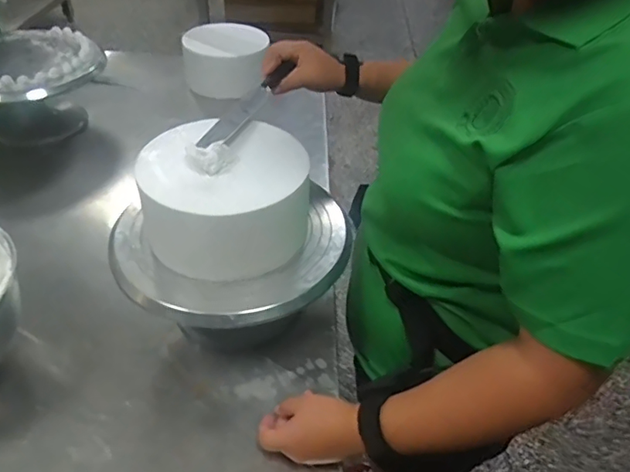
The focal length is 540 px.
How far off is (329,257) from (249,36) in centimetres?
73.2

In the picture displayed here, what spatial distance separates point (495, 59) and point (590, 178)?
147 millimetres

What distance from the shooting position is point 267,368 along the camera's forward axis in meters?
0.677

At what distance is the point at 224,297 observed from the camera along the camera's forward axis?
1.989 ft

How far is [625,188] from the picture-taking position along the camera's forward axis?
39.7 cm

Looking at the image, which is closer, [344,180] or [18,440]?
[18,440]

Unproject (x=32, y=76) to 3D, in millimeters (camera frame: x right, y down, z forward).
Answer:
(-492, -277, 943)

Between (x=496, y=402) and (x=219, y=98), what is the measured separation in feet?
2.870

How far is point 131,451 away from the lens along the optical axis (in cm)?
60.4

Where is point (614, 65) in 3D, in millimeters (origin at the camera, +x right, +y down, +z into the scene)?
(209, -119, 370)

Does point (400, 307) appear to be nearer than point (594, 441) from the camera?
Yes

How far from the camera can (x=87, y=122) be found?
108.4 centimetres

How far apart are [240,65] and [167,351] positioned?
0.605m

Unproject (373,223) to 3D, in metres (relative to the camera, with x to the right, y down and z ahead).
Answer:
(0.068, -0.014, 0.618)

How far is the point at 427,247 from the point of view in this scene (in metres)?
0.554

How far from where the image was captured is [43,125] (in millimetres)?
1054

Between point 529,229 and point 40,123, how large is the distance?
96.4 cm

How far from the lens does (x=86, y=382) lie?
678 mm

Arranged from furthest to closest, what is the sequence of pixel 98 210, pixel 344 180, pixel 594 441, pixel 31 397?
1. pixel 344 180
2. pixel 594 441
3. pixel 98 210
4. pixel 31 397

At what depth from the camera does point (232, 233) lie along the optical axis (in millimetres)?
556

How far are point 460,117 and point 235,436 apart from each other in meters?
0.428

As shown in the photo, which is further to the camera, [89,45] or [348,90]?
[89,45]

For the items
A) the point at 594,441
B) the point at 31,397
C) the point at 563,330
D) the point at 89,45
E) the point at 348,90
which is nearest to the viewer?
the point at 563,330
